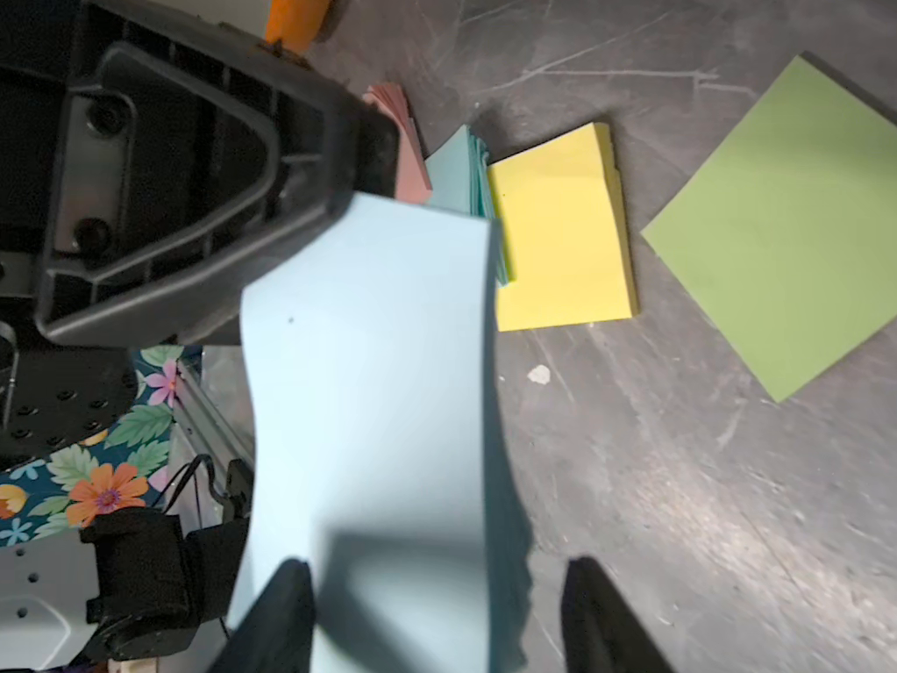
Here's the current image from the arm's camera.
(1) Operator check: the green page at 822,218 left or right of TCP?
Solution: right
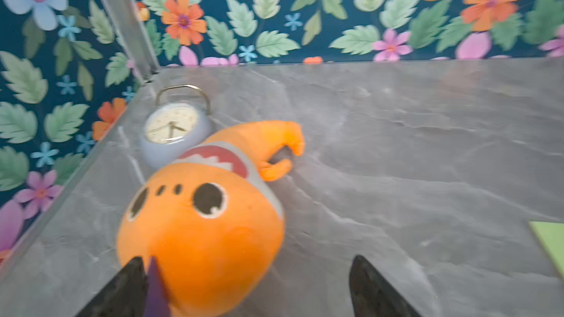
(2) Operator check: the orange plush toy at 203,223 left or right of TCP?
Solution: left
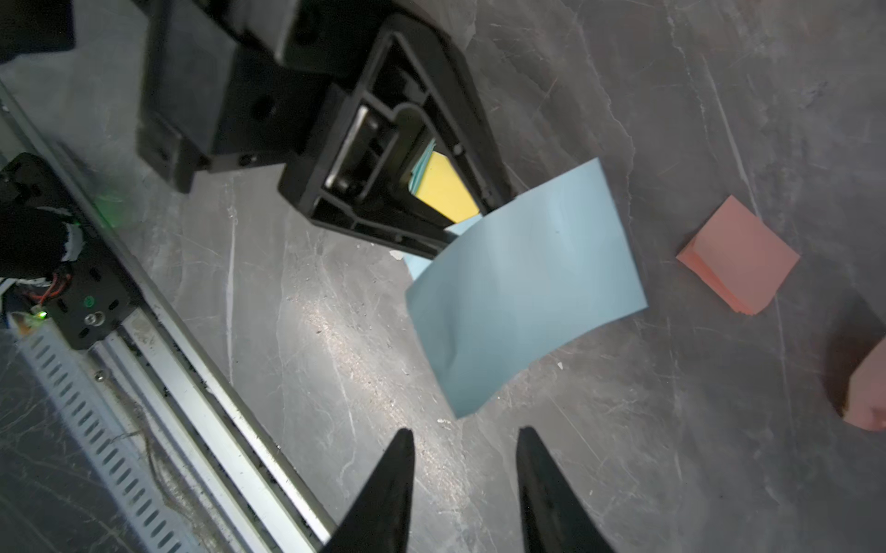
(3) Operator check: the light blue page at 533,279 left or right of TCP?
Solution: right
